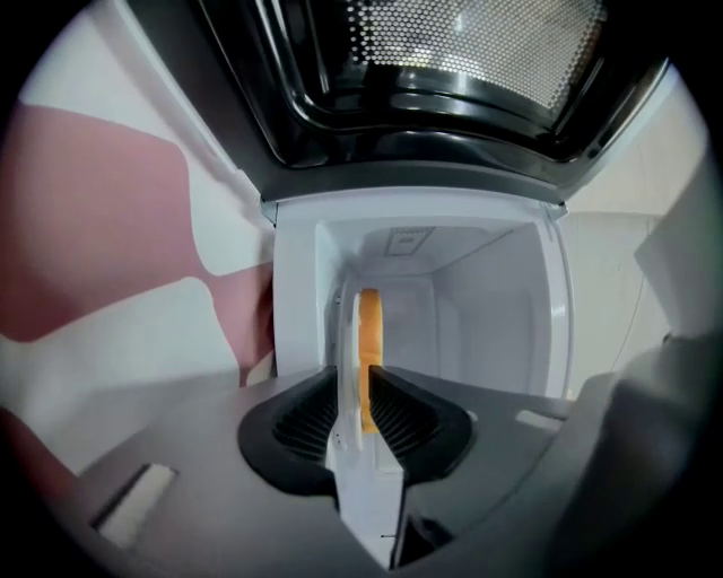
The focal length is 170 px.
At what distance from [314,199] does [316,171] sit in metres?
0.025

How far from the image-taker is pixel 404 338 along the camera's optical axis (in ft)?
1.109

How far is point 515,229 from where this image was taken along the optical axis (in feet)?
0.385

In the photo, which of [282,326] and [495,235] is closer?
[282,326]

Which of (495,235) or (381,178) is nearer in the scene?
(381,178)

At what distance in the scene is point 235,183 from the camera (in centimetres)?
7.5

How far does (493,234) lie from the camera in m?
0.137

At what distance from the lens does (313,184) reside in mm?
86

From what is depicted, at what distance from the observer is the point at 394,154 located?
2.73 inches

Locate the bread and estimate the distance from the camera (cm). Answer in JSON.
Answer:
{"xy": [369, 338], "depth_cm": 12.8}

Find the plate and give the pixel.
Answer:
(342, 338)

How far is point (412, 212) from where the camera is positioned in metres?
0.102

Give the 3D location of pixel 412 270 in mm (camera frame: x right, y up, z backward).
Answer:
(103, 31, -331)

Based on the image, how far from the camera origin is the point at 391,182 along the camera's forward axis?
0.088 meters

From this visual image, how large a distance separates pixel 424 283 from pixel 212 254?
347mm

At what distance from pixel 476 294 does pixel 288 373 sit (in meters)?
0.224

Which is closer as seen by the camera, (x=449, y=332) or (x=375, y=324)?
(x=375, y=324)

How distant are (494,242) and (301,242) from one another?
18.4 cm

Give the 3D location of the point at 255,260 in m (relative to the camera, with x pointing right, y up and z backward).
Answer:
(-0.070, 0.017, -0.102)
